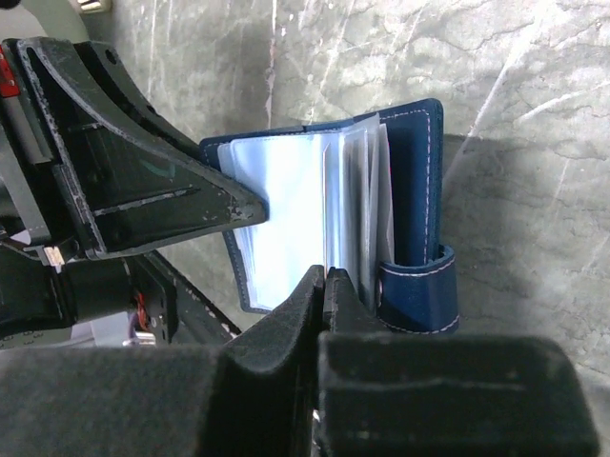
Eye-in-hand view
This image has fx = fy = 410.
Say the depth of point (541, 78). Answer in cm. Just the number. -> 11.6
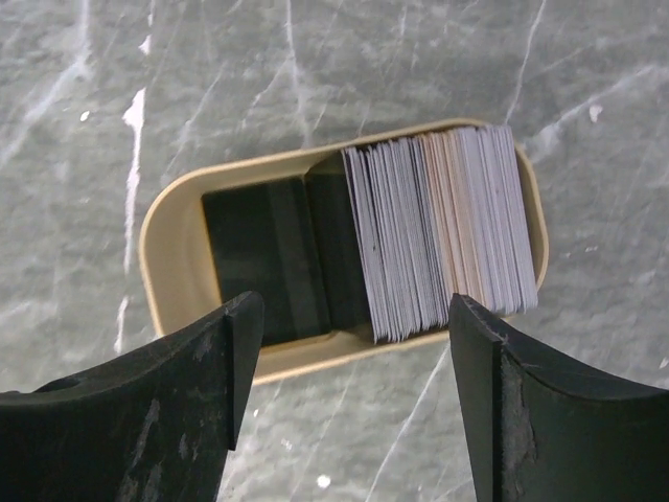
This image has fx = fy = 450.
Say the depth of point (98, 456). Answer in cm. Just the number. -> 6.5
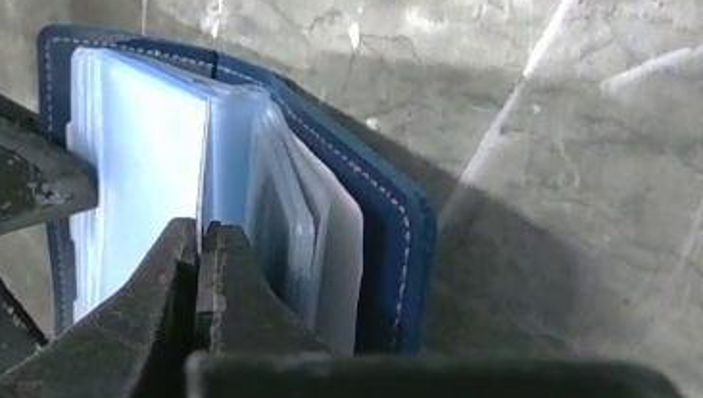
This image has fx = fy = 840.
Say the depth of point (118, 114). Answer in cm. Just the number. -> 20.7
